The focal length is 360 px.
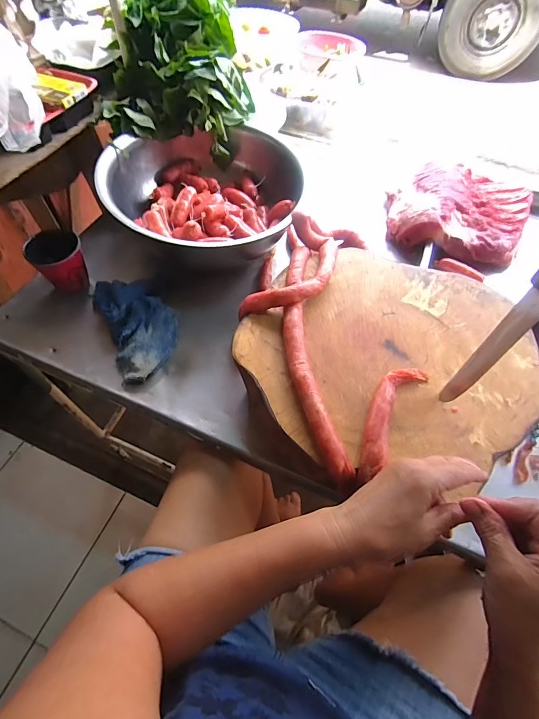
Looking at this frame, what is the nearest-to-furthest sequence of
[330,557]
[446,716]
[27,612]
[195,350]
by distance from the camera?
[330,557] < [446,716] < [195,350] < [27,612]

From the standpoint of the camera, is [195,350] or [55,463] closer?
[195,350]

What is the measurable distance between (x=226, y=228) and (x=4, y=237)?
844mm

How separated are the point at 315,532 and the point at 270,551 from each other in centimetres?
4.2

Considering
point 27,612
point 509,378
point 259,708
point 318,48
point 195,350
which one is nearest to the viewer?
point 259,708

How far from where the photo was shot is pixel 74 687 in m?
0.206

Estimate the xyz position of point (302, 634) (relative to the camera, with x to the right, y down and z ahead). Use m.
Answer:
(0.084, 0.701, 0.921)

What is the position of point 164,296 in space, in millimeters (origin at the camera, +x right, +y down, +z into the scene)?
(-186, -112, 643)

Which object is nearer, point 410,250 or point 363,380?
point 363,380

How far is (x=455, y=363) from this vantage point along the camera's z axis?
1.673 ft

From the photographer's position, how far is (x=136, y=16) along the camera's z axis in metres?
0.654

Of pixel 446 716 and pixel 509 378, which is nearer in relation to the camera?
pixel 446 716

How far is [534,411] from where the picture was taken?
476 mm

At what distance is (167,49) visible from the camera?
683 millimetres

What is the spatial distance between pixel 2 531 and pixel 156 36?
1260 millimetres

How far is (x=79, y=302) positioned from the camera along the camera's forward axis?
2.100 feet

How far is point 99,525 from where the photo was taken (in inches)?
41.85

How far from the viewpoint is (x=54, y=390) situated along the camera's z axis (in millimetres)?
784

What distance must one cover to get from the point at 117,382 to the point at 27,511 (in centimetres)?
77.4

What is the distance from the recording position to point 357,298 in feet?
1.839

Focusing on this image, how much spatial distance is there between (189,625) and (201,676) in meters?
0.035

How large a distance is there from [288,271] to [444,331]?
252 millimetres

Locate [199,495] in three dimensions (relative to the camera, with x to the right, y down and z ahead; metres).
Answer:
(-0.099, 0.194, 0.516)
